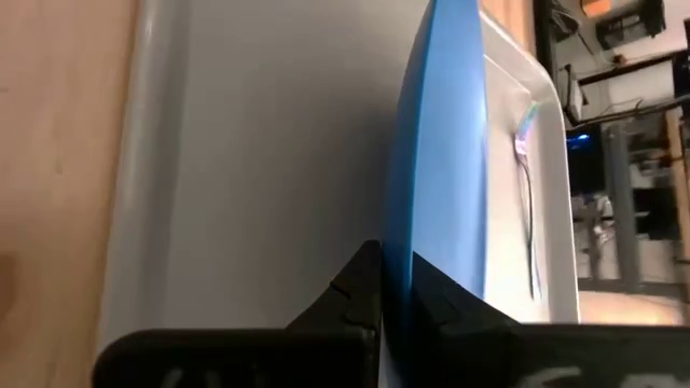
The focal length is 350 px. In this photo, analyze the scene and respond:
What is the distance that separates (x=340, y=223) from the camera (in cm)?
18.6

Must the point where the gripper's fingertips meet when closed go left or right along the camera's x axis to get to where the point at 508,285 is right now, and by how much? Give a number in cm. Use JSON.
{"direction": "right", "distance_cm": 13.6}

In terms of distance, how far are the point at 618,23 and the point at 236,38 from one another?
18.404 ft

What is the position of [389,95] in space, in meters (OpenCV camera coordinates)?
(0.027, -0.065, 0.227)

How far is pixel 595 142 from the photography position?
71.99 inches

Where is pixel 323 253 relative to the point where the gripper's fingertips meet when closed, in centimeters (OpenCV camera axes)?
(-2.3, 1.1, 6.8)

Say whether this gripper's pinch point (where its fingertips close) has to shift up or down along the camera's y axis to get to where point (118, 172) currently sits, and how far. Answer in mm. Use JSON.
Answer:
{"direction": "up", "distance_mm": 26}

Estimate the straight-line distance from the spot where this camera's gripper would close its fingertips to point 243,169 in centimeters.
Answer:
7.6

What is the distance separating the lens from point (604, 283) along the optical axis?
1.774m

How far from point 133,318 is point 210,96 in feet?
0.288

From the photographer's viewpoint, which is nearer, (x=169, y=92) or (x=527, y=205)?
(x=169, y=92)

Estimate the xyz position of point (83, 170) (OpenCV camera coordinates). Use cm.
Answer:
(-8.5, -0.8, 11.2)

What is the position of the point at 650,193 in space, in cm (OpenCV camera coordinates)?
(163.7, -1.3, 188.5)

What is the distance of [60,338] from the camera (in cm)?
10.4

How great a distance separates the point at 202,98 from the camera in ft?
0.464

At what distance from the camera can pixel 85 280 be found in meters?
0.109

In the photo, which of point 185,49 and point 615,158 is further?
point 615,158

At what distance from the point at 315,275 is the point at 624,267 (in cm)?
207.6

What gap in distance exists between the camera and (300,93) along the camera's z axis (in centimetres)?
17.7

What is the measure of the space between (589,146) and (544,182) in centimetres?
179.7

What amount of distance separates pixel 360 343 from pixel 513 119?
385 millimetres

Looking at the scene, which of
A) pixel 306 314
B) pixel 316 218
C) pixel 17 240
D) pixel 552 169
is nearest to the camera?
pixel 306 314

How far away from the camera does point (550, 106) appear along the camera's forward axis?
15.96 inches

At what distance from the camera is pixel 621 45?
414.3 cm

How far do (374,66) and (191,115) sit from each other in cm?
12.3

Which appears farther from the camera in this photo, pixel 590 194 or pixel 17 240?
pixel 590 194

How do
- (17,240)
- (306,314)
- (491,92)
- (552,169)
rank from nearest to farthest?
(306,314)
(17,240)
(491,92)
(552,169)
